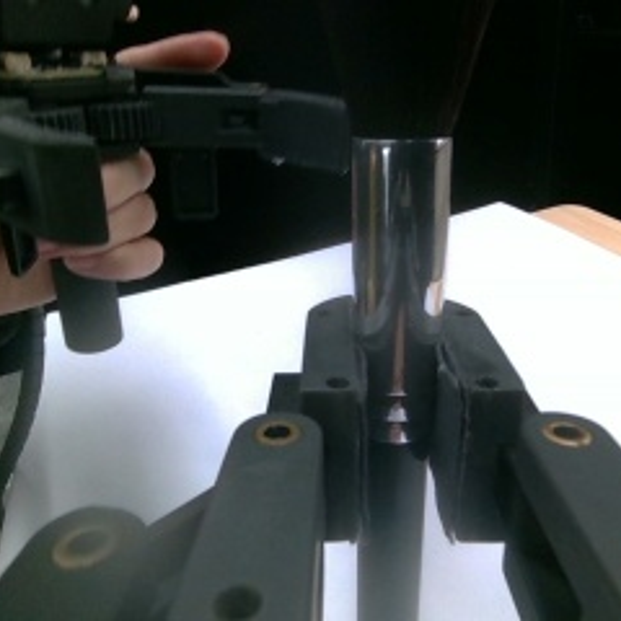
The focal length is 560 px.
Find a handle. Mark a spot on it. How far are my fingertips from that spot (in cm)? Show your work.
Where the fingertips would meet: pixel (382, 341), depth ~ 11.2 cm
Handle: pixel (86, 296), depth ~ 24.8 cm
Ahead = object depth - fingertip depth = 24.8 - 11.2 = 13.6 cm
Right of the fingertips ~ -12.0 cm
Down from the fingertips ~ -1.2 cm
Straight-line distance = sqrt(ahead**2 + right**2 + down**2) = sqrt(13.6**2 + (-12.0)**2 + (-1.2)**2) = 18.2 cm
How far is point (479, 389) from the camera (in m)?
0.071
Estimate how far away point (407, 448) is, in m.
0.089
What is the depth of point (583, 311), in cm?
43.0
